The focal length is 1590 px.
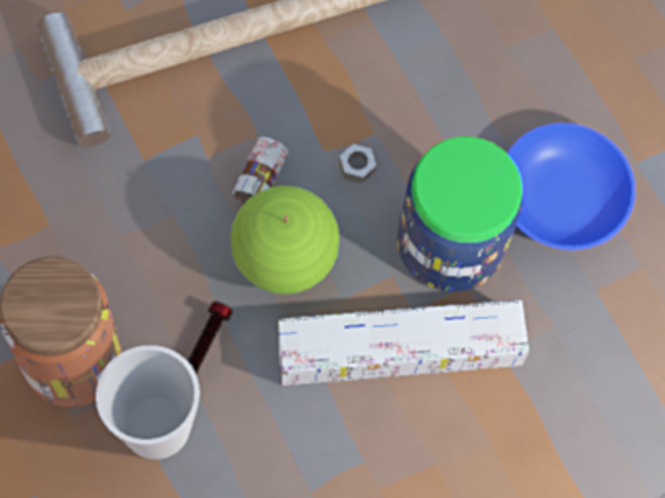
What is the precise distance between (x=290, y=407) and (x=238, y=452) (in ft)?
0.169

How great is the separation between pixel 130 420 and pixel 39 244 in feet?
0.526

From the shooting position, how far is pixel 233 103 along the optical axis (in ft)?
4.251

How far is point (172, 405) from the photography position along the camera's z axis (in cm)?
120.2

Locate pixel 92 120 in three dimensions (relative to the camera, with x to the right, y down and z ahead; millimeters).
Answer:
(-188, -101, 1257)

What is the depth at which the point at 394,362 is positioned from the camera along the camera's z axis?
1186 millimetres

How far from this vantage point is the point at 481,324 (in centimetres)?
119.9

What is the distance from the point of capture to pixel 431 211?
3.743 ft

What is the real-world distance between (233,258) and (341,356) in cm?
11.3

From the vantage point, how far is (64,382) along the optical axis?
1135 mm

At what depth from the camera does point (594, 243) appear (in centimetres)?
123.7

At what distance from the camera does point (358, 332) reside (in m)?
1.193

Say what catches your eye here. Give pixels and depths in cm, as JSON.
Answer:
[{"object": "nut", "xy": [361, 155], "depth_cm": 127.7}, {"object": "bowl", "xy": [572, 186], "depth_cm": 127.7}, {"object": "bolt", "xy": [208, 332], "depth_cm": 121.3}, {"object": "jar", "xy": [459, 213], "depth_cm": 114.1}]

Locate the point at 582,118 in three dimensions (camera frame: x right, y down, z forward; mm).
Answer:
(206, -107, 1303)
